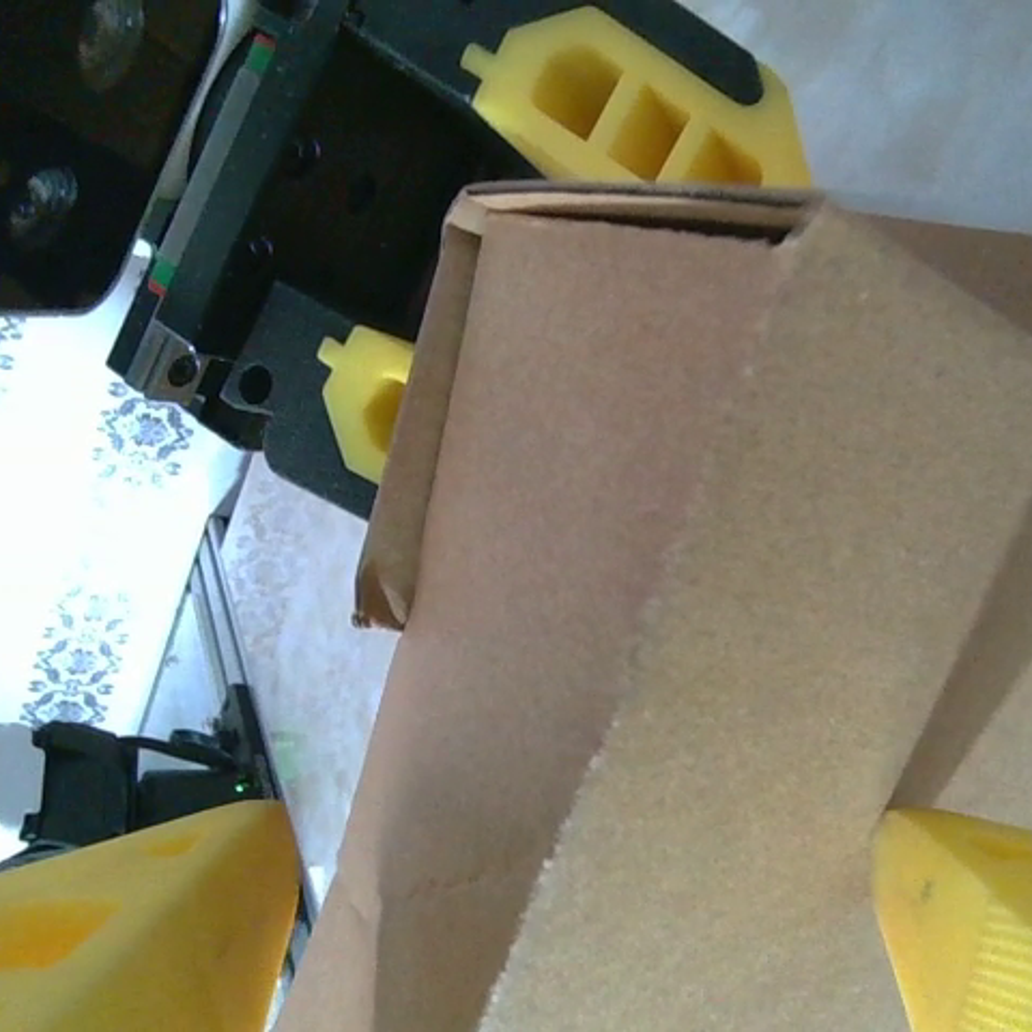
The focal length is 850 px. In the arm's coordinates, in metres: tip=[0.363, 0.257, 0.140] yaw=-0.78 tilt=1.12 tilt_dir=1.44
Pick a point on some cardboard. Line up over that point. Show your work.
Cardboard: pixel (762, 547)
Where the gripper would land: (593, 844)
Offset right in the image: about 0.038 m
Offset up in the image: about 0.022 m
Image right, in the arm's axes = (cos(yaw), sin(yaw)) = (cos(-0.78), sin(-0.78)) = (0.711, -0.703)
Image up, in the arm's axes = (-sin(yaw), cos(yaw)) = (0.703, 0.711)
Move = offset right * image right + offset up * image up = 0.038 * (0.711, -0.703) + 0.022 * (0.703, 0.711) = (0.042, -0.011) m
Goal = tip + move = (0.363, 0.257) + (0.042, -0.011) = (0.405, 0.246) m
Distance to move = sqrt(0.042^2 + (-0.011)^2) = 0.043 m
Lined up already (within 0.02 m)? 0.043 >= 0.02, so no
